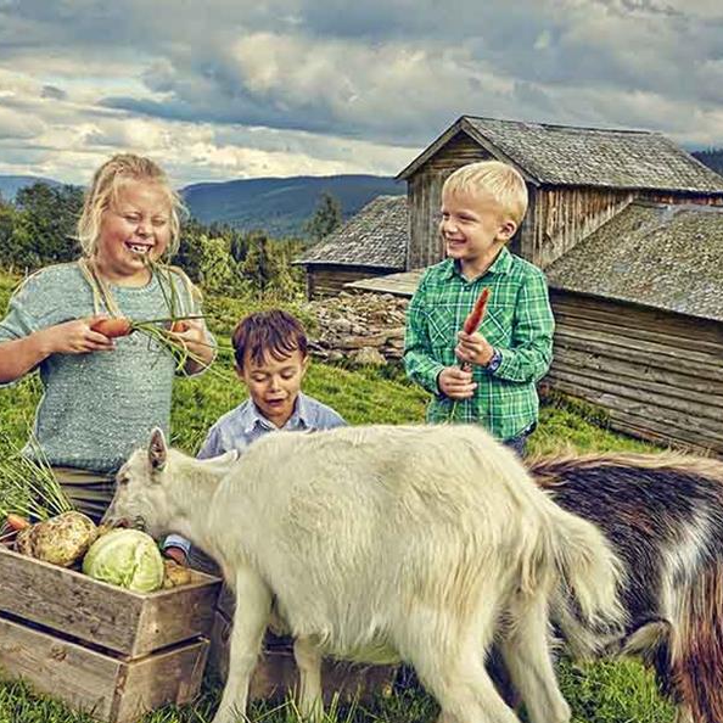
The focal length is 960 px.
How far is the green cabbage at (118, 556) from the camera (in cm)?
375.0
